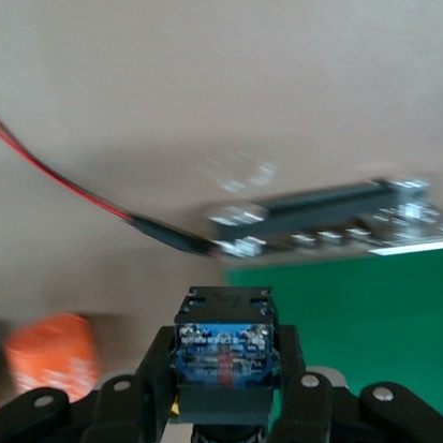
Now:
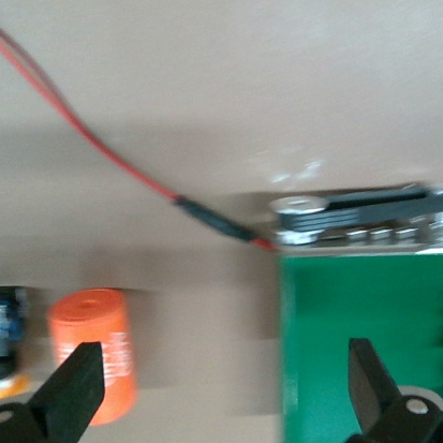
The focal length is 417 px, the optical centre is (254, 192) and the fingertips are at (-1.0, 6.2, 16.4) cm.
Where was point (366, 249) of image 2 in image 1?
[313, 254]
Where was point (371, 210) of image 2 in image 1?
[316, 213]
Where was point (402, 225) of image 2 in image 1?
[355, 226]
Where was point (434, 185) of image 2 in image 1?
[397, 179]
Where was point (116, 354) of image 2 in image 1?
[78, 382]
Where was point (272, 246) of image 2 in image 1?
[221, 258]
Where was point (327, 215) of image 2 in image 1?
[266, 222]
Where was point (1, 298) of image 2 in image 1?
out of view
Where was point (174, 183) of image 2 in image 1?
[123, 201]
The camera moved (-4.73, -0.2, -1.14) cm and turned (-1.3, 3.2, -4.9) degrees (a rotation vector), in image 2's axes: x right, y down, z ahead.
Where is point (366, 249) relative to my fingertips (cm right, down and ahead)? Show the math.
In image 1: (313, 254)
Lens distortion: small
With the camera's turn undone = (313, 254) rotated by (1.3, -3.2, 4.9) degrees = (284, 248)
Parallax in x = 284 - 366 = -82 px
Pixels from centre = 284 - 254 = 30 px
Depth = (focal length × move right - pixels from centre × move ahead) / parallax = (417 × (-4.73) - 30 × (-1.14)) / (-82) = (-1972.41 - (-34.2)) / (-82) = -1938.21 / (-82) = 23.6 cm
Right of the camera = (x - centre x) × depth / focal length = (366 - 254) × 23.6 / 417 = 6.3 cm
Down from the camera = (y - centre y) × depth / focal length = (249 - 192) × 23.6 / 417 = 3.2 cm
From the fingertips = (right, down, depth) - fingertips = (6.3, 3.2, 23.6) - (-1.0, 6.2, 16.4) = (7.3, -3.0, 7.2) cm
Is that point where the fingertips would close? no
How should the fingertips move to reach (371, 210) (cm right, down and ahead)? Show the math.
In image 1: (316, 213)
Lens distortion: small
With the camera's turn undone = (316, 213) rotated by (1.3, -3.2, 4.9) degrees = (291, 208)
Parallax in x = 291 - 371 = -80 px
Pixels from centre = 291 - 254 = 37 px
Depth = (focal length × move right - pixels from centre × move ahead) / parallax = (417 × (-4.73) - 37 × (-1.14)) / (-80) = (-1972.41 - (-42.18)) / (-80) = -1930.23 / (-80) = 24.1 cm
Right of the camera = (x - centre x) × depth / focal length = (371 - 254) × 24.1 / 417 = 6.8 cm
Down from the camera = (y - centre y) × depth / focal length = (210 - 192) × 24.1 / 417 = 1.0 cm
From the fingertips = (right, down, depth) - fingertips = (6.8, 1.0, 24.1) - (-1.0, 6.2, 16.4) = (7.8, -5.2, 7.7) cm
Is that point where the fingertips would close? no
